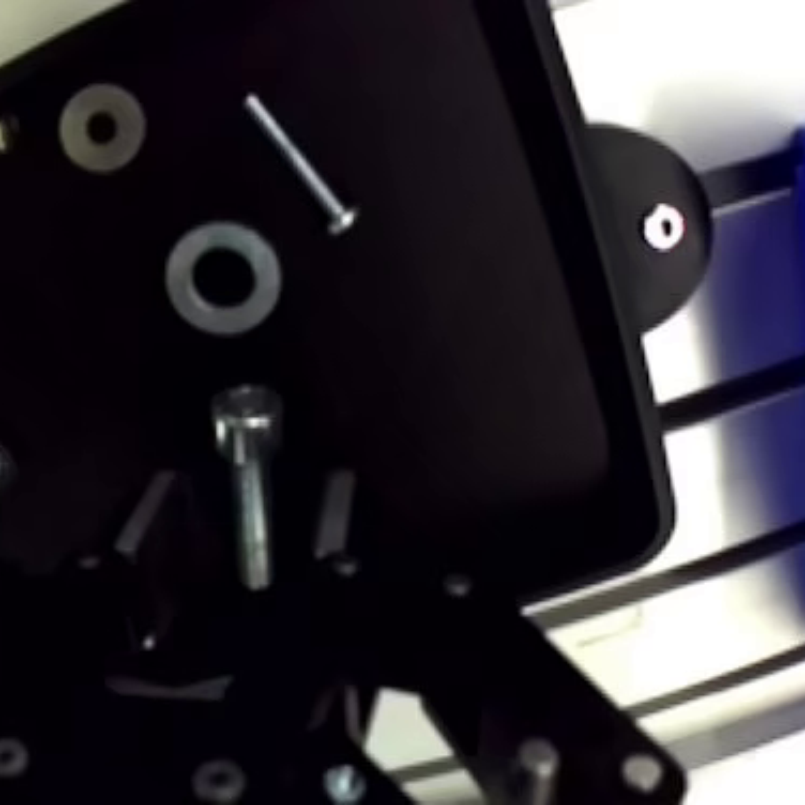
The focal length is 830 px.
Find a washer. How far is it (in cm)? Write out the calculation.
Location: (225, 320)
Edges: (222, 223), (222, 335)
Apparent span = 335 - 223 = 112 px
Physical span ≈ 2.3 cm
Distance from the camera = focal length * physical span / apparent span = 830 * 2.3 / 112 = 17.0 cm
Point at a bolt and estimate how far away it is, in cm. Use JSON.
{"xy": [245, 405], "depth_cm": 16.4}
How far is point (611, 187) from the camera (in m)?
0.151
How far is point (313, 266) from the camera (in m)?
0.161
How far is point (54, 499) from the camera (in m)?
0.184
